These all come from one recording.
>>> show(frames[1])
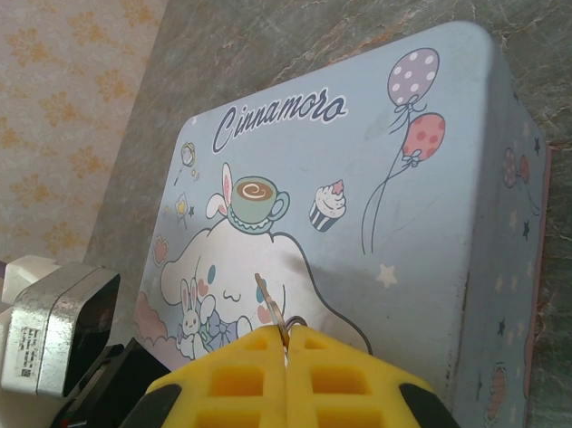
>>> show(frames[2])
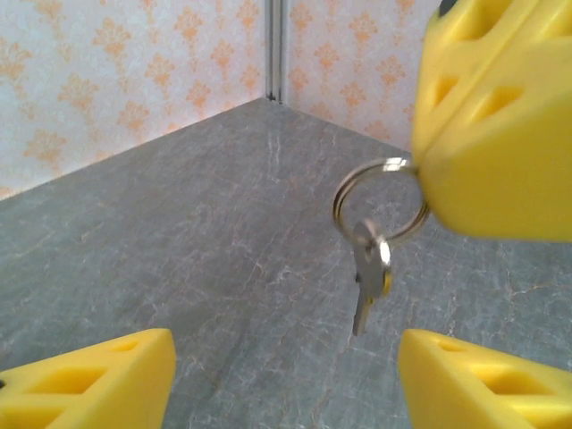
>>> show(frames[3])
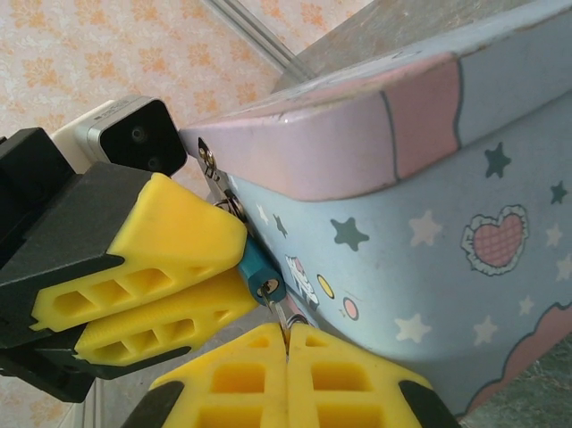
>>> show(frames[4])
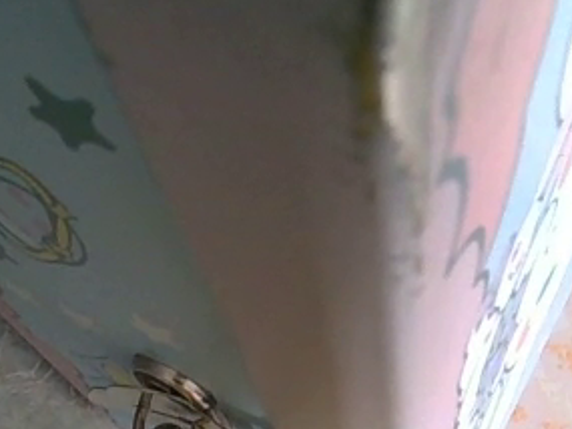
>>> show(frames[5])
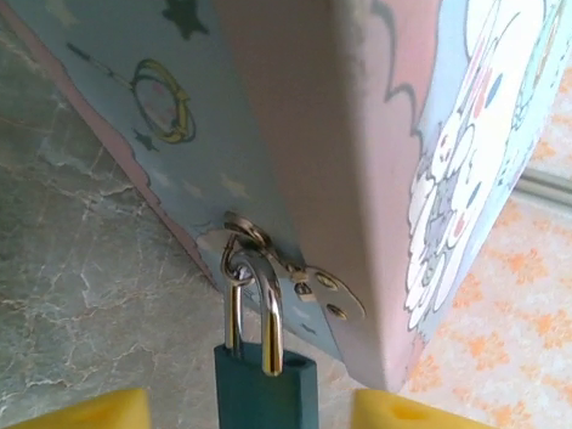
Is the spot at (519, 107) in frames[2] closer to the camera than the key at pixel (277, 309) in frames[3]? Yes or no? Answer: yes
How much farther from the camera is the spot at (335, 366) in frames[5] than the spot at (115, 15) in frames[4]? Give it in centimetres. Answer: 34.1cm
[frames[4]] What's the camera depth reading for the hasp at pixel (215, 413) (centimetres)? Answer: 9.7cm
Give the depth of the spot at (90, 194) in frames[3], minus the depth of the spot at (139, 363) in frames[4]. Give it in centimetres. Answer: 2.3cm
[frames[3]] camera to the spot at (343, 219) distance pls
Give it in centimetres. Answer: 6.5cm
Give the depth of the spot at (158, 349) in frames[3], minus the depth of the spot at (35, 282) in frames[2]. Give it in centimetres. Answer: -24.1cm
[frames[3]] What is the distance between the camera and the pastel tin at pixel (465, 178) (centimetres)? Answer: 6.3cm
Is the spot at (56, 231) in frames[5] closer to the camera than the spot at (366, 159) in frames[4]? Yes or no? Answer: no
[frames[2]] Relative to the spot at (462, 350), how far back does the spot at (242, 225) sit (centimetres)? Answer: 36.9cm
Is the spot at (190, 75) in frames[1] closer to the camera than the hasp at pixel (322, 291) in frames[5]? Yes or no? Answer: no
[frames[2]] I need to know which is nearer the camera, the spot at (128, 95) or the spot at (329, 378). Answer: the spot at (329, 378)
